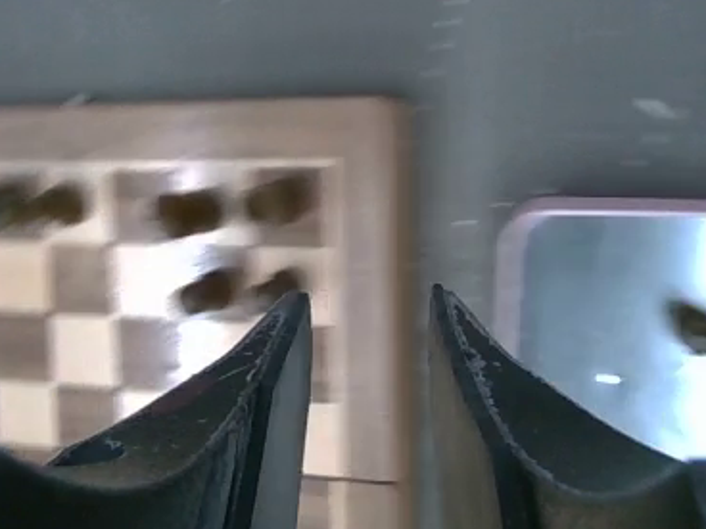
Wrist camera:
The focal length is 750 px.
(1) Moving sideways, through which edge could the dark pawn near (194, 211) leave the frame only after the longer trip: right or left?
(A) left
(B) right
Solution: (B)
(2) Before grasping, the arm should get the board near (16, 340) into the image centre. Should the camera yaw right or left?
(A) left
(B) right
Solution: (A)
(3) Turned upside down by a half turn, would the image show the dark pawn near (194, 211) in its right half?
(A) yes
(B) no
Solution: (A)
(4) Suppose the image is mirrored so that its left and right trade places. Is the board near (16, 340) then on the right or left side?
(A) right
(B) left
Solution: (A)
